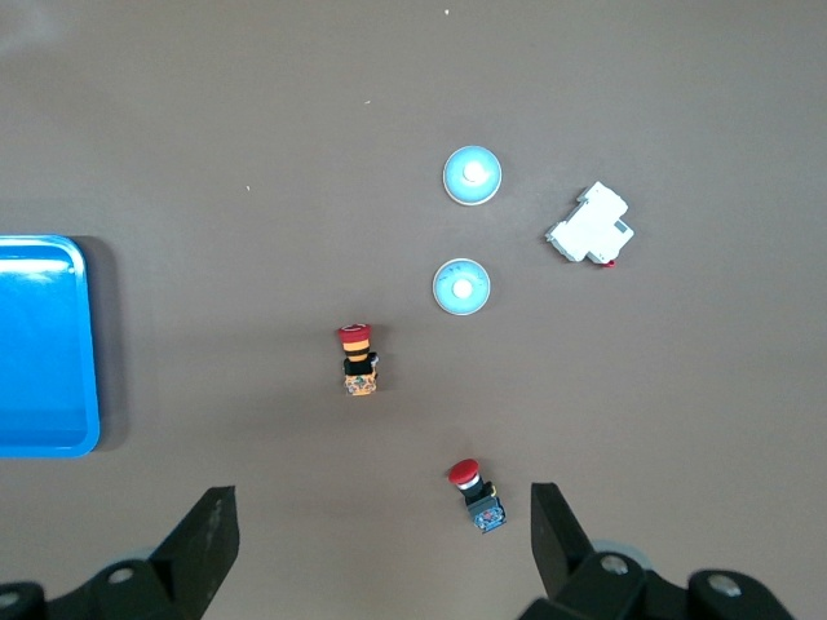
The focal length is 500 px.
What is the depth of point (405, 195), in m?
0.56
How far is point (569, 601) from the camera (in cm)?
9.1
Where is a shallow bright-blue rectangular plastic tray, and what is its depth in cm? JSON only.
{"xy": [49, 420], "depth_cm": 61.5}
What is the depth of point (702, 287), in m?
0.56
